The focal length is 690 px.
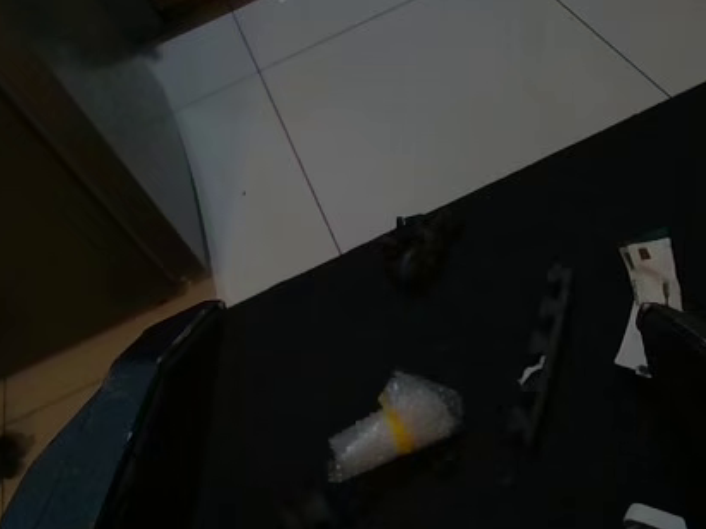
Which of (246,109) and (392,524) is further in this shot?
(246,109)

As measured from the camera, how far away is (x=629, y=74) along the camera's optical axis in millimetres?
863

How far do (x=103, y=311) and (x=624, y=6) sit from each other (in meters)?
0.821

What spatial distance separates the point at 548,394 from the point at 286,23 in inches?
32.04

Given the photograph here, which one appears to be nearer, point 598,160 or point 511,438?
point 511,438

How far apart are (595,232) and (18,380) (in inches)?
28.91

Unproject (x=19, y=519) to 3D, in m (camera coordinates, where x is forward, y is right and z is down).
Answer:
(0.068, -0.032, 0.025)

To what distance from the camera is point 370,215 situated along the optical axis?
86.1 centimetres

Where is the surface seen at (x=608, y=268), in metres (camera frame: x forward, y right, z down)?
(0.697, 0.267, 0.004)

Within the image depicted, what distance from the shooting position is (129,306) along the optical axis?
86.6 cm

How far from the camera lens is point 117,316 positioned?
87.5 centimetres

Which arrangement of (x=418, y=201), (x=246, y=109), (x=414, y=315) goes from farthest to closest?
(x=246, y=109), (x=418, y=201), (x=414, y=315)

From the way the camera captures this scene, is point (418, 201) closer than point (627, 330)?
No

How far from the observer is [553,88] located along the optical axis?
35.02 inches

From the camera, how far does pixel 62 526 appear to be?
0.066m

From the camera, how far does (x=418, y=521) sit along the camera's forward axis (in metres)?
0.614

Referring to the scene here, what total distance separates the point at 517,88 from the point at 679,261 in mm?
351

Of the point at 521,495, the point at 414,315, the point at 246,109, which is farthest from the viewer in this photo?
the point at 246,109

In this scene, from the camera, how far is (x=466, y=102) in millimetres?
925

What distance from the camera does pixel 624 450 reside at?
59.1cm

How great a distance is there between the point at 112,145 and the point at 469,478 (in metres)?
0.488

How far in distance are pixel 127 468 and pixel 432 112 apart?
0.900 m

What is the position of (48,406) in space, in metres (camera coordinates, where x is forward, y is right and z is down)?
(0.854, -0.371, 0.173)
